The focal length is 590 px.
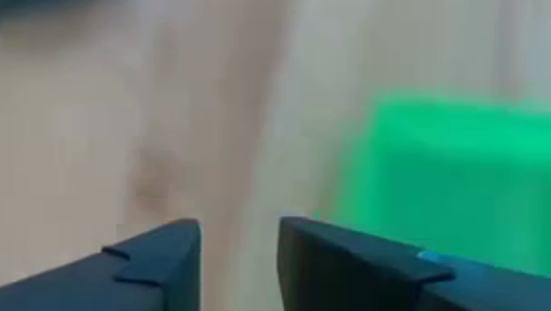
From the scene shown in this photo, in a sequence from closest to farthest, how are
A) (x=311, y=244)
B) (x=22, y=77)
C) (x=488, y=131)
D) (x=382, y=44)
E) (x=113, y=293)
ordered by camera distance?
(x=113, y=293), (x=311, y=244), (x=488, y=131), (x=382, y=44), (x=22, y=77)

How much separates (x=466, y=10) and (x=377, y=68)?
4.8 centimetres

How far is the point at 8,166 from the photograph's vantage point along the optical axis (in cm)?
34.9

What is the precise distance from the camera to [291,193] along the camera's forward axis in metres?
0.250

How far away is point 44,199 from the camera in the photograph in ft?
1.170

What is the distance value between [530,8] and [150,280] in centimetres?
25.9

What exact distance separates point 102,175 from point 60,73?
70mm

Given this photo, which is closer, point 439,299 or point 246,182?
point 439,299

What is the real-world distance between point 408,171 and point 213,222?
0.643 ft

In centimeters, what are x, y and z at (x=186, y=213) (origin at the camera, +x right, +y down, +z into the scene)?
(-6.0, 3.8, 38.4)

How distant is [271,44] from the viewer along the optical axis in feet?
1.297

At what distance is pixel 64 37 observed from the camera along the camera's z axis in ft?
1.167

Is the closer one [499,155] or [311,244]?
[311,244]

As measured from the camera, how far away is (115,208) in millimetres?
370

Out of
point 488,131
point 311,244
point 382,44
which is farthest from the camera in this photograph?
point 382,44

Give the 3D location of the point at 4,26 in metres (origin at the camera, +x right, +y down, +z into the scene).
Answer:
(-0.169, -0.081, 0.345)

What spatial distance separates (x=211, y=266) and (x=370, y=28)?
20.1 cm

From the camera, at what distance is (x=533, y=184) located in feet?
0.776

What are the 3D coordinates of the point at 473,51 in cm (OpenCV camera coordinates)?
(8.4, -4.5, 27.2)

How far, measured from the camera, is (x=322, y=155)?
25.3 cm

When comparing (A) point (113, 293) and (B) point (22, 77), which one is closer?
(A) point (113, 293)

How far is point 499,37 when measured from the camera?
0.275m

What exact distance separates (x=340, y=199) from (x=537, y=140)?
0.247 ft
